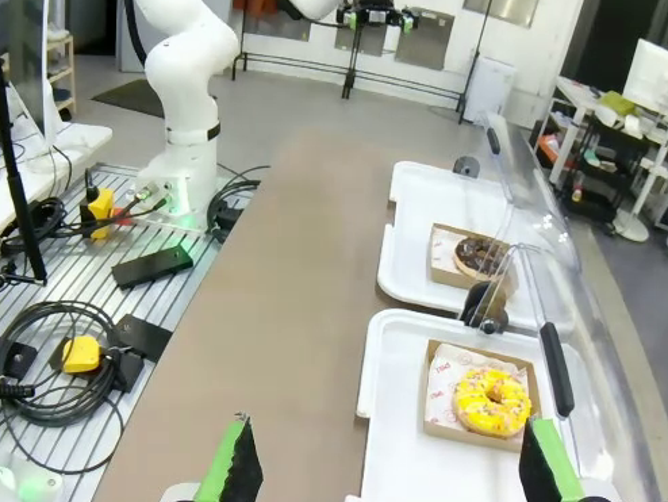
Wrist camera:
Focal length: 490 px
Operator: Which sits in front relative to the camera, the surface at (x=576, y=268) or the surface at (x=667, y=104)?
Robot: the surface at (x=576, y=268)
Operator: Which is closer: the surface at (x=290, y=416), the surface at (x=175, y=253)?
Robot: the surface at (x=290, y=416)
Operator: whether the surface at (x=426, y=366) is farther from the viewer than the surface at (x=93, y=87)
Write 1 for yes and 0 for no.
Robot: 0
